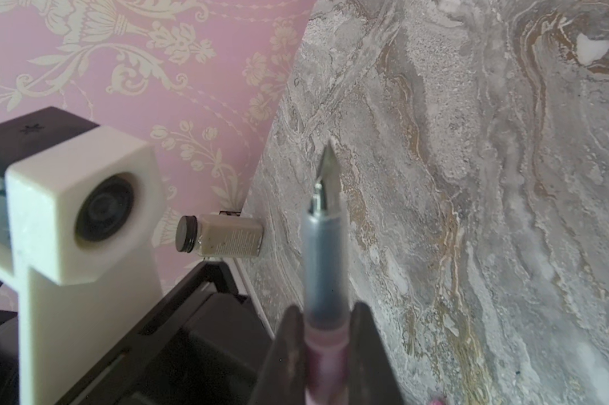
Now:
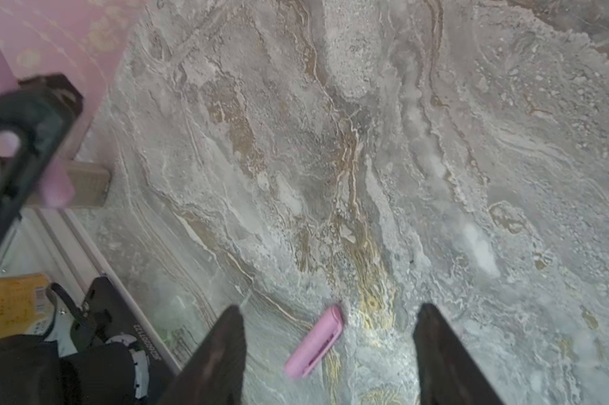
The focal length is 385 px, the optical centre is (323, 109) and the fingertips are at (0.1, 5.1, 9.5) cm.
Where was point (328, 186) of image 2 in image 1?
[431, 270]
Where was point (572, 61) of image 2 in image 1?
out of view
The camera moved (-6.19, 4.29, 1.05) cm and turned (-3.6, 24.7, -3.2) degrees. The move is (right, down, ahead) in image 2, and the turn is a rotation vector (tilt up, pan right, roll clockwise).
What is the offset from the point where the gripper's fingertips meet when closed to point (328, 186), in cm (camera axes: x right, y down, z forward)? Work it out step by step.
In image 1: (431, 270)
Lens distortion: small
Without the rotation = (431, 270) rotated by (3.6, -24.7, 3.2) degrees = (253, 240)
Disparity in x = 253 − 328 = -75 px
Pixels from centre = 253 − 323 = -70 px
Depth = (focal length × move right − pixels from centre × move ahead) / disparity = (385 × (-6.19) − (-70) × 1.05) / (-75) = (-2383.15 − (-73.5)) / (-75) = -2309.65 / (-75) = 30.8 cm
Right of the camera ≈ 0.4 cm
Down from the camera ≈ 5.8 cm
Offset = (right, down, depth) − fingertips = (0.4, 5.8, 30.8) − (0.1, 5.1, 9.5) = (0.3, 0.7, 21.3) cm
Would the fingertips close on that exact spot? no
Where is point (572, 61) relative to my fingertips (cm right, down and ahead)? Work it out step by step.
In image 1: out of view, so can't triangulate
Depth by eye ≈ 24.6 cm
Right of the camera ≈ 15.9 cm
Down from the camera ≈ -2.8 cm
Offset = (right, down, depth) − fingertips = (15.9, -2.8, 24.6) − (0.1, 5.1, 9.5) = (15.8, -7.9, 15.1) cm
Would the fingertips close on that exact spot? no
